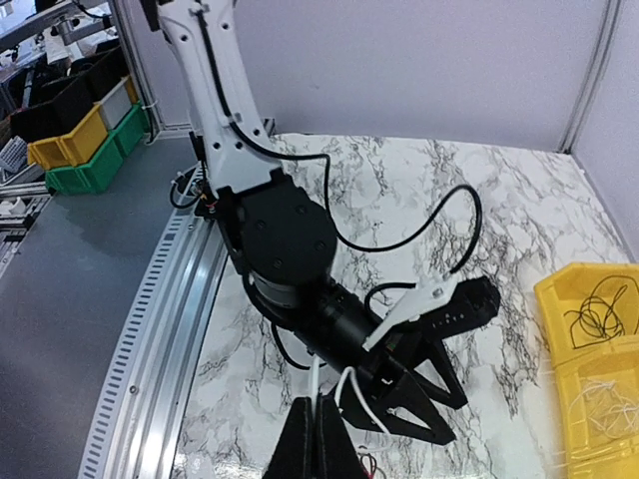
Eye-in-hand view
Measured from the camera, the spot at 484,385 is 0.347 m away.
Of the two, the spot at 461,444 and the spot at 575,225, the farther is the spot at 575,225.
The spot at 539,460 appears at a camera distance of 0.274 m.
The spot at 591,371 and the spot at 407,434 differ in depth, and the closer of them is the spot at 407,434.
